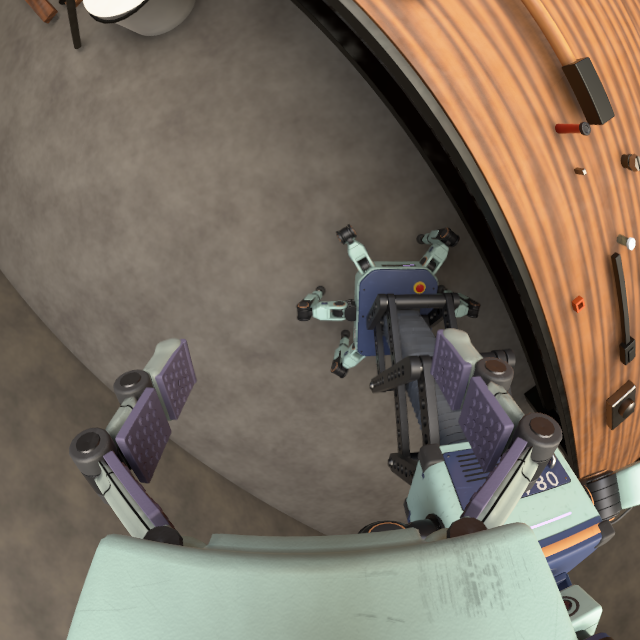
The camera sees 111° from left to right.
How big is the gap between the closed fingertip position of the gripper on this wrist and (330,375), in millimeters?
1618

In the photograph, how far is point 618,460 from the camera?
1.056 m

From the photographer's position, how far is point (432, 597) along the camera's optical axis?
33 millimetres

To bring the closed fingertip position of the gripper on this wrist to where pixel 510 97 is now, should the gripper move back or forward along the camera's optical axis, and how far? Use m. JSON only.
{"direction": "forward", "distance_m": 0.306}

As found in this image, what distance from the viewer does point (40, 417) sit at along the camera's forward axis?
1.225 metres

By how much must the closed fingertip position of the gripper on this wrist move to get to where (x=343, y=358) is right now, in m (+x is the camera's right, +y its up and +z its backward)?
(0.103, -0.148, -1.255)

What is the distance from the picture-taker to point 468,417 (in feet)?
0.343

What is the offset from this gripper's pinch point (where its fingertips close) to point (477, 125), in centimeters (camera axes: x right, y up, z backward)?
(28.7, 36.6, -33.7)

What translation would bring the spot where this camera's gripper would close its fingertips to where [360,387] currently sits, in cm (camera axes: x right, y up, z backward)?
(22.6, -35.5, -163.8)

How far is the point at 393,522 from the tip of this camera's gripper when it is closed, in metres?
0.438

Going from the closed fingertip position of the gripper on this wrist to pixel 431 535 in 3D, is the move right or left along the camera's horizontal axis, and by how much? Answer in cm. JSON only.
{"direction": "right", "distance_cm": 2.6}

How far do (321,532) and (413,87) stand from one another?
10.343ft

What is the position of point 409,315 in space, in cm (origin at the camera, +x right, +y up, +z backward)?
(31.6, 1.6, -113.6)

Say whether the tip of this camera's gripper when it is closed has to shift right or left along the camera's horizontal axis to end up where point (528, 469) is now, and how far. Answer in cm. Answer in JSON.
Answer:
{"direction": "right", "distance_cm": 6.1}

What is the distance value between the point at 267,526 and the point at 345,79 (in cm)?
279.0

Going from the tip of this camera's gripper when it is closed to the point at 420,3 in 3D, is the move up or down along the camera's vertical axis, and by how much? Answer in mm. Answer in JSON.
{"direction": "up", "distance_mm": 570}

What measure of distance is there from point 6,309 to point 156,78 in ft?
4.979

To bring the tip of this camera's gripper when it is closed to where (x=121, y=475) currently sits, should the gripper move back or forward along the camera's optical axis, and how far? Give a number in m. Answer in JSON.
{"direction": "back", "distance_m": 0.071}

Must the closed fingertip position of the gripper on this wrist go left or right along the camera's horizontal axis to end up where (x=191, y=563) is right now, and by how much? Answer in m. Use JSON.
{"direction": "left", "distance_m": 0.017}

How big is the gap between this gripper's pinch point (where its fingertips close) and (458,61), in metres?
0.603
